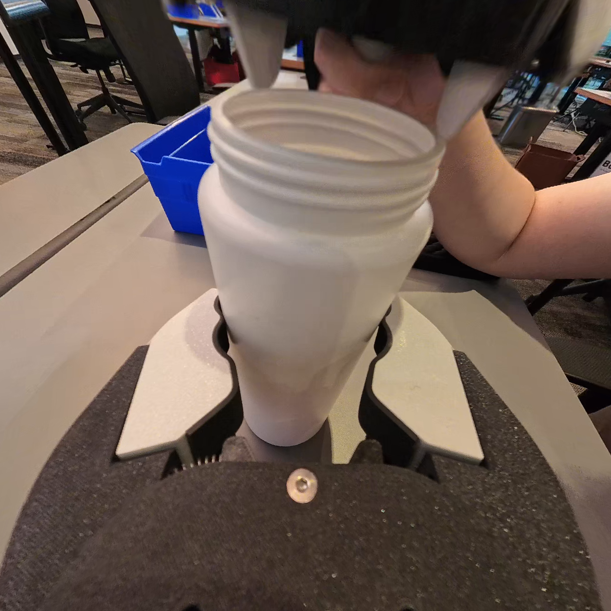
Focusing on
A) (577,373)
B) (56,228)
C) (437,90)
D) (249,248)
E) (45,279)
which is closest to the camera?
(249,248)

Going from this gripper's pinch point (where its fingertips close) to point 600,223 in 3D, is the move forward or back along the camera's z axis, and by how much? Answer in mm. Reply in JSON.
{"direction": "forward", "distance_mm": 104}

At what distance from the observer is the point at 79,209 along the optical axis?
0.362 meters

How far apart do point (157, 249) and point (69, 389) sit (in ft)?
0.601

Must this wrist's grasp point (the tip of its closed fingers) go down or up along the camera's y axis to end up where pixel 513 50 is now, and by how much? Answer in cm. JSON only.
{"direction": "up", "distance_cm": 4.4}

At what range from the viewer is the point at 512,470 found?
0.185ft

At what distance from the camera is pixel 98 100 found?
2325 millimetres

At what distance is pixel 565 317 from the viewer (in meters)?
1.349

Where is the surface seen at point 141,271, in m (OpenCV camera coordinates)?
(-0.191, -0.039, 0.299)

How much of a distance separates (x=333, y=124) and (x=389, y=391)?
0.085m

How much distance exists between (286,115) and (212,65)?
189.16 inches

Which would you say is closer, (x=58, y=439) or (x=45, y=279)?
(x=58, y=439)

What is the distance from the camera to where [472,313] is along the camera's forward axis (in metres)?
0.312

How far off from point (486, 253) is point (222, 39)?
4.765 m

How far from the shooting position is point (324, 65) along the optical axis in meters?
0.123

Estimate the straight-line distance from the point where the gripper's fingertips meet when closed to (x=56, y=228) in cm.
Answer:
38.2

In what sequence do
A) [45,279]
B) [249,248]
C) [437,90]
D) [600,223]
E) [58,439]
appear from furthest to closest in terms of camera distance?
[45,279]
[600,223]
[58,439]
[437,90]
[249,248]

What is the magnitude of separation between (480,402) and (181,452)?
0.258 feet

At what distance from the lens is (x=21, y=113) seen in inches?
94.28

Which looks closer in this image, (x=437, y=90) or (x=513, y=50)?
(x=513, y=50)

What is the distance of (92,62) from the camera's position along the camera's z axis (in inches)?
80.97

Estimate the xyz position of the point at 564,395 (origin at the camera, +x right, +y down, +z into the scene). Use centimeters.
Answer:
(25.5, 8.9, 25.2)

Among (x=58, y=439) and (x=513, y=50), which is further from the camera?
(x=58, y=439)

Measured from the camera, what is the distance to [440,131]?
9.9 cm

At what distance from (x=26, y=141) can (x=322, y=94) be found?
321.1 cm

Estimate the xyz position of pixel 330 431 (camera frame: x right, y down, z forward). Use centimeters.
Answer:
(2.0, 10.2, 20.6)

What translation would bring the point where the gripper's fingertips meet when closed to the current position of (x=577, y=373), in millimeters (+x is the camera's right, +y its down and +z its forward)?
(424, 113, 254)
